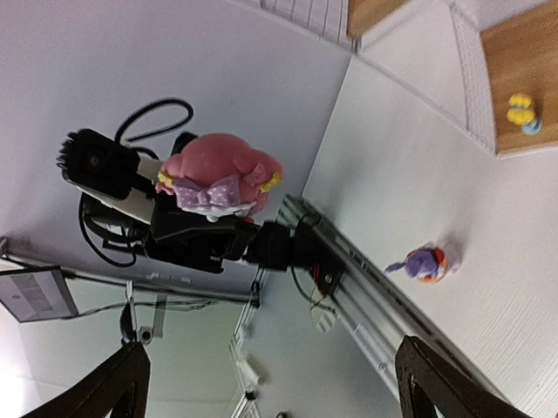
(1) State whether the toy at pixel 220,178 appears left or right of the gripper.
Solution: Left
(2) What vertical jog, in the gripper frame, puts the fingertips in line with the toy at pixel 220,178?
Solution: Up 0.044 m
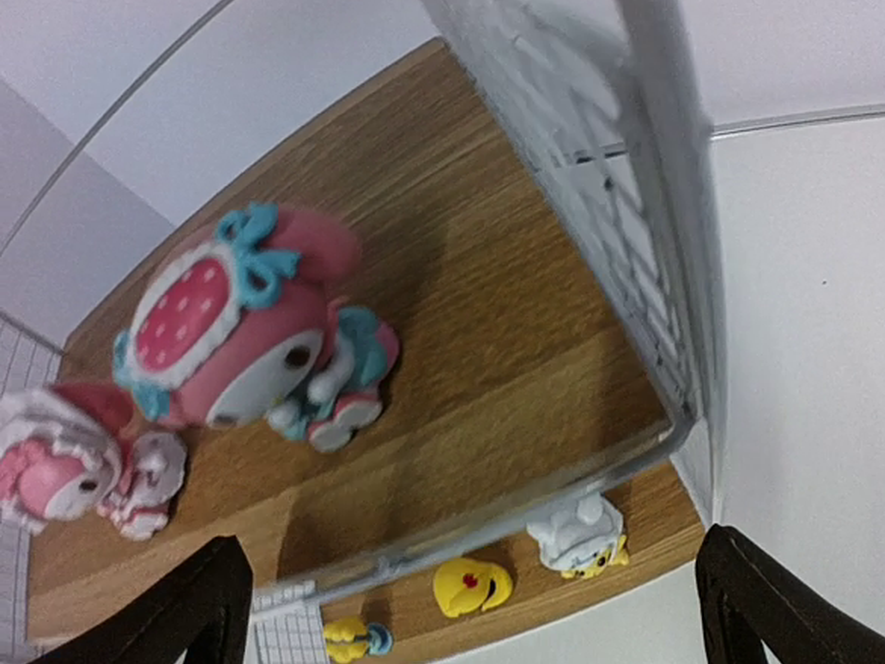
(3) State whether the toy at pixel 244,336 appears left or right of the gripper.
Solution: Left
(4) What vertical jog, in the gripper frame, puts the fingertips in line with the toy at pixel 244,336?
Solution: Up 0.047 m
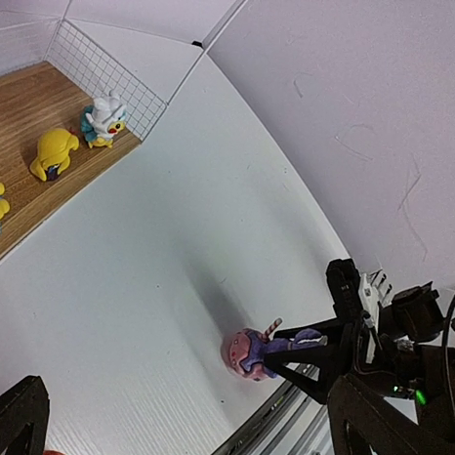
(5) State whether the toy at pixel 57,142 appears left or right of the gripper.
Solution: Left
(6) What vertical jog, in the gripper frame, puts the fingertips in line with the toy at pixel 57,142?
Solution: Up 0.040 m
